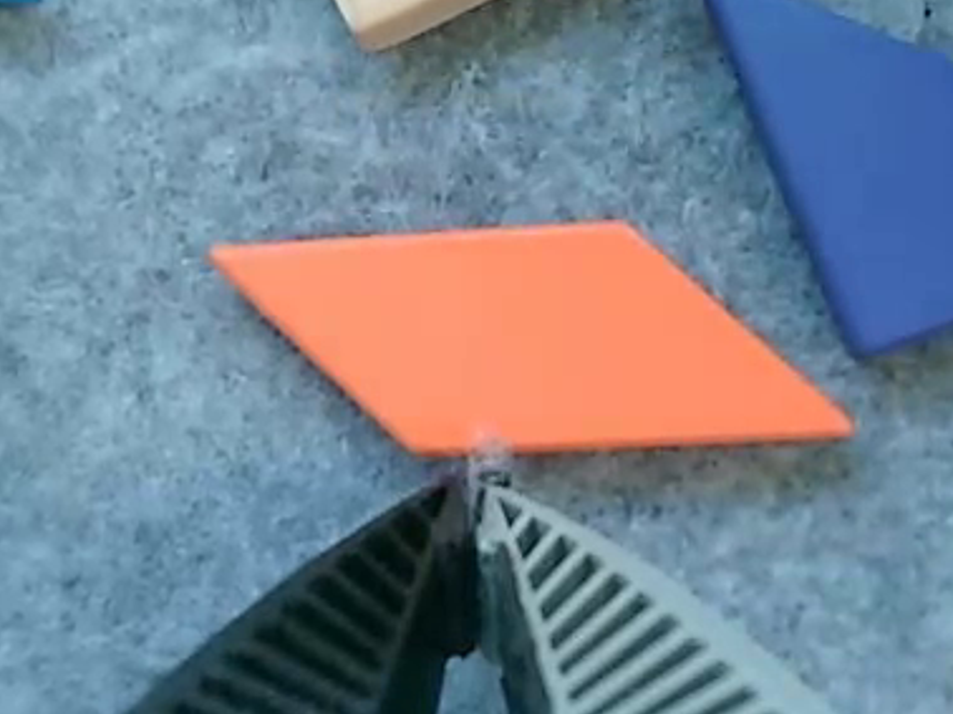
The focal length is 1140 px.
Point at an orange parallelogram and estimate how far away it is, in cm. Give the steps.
Position in the image: (530, 339)
Edge pixels: (527, 228), (536, 452)
Span in the image = sqrt((536 - 527)^2 + (452 - 228)^2) = 224 px
True span: about 2.5 cm
Distance = focal length * true span / span in the image = 1140 * 2.5 / 224 = 12.7 cm
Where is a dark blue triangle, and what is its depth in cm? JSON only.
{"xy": [946, 160], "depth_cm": 12.3}
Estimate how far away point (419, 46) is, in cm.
13.9
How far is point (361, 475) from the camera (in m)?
0.14
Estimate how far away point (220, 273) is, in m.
0.14
